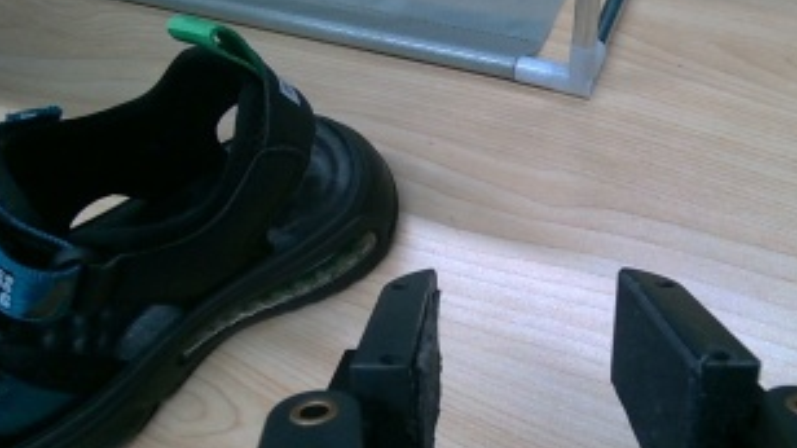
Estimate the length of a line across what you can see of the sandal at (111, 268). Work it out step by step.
Physical size ≈ 9.4 cm
Endpoints: (9, 122), (187, 377)
Size in pixels = √((187 − 9)² + (377 − 122)²) = 311 px
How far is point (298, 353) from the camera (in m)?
0.207
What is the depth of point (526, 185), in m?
0.234
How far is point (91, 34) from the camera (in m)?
0.306
